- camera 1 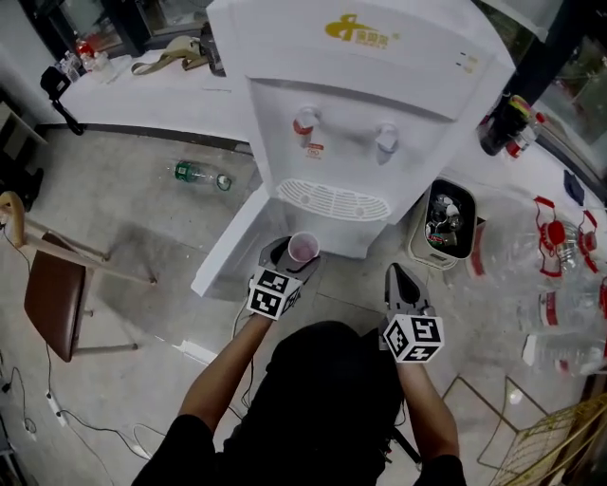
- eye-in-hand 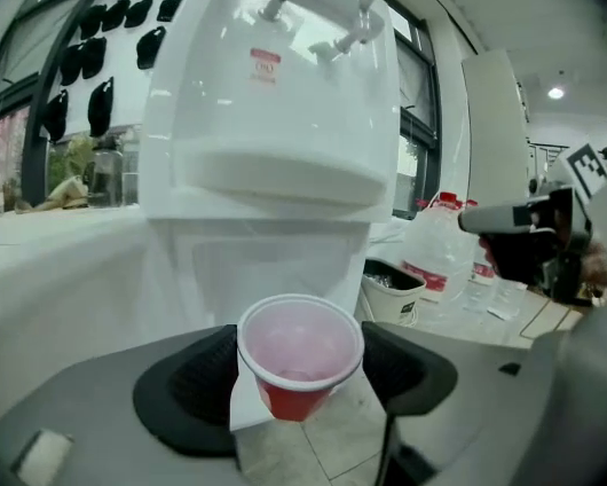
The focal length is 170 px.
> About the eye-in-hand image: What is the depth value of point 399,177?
117.2 centimeters.
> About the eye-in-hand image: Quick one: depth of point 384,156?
21.8 centimeters.
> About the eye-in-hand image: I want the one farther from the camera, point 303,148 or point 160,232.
Point 303,148.
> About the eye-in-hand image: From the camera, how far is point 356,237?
27.2 centimeters.
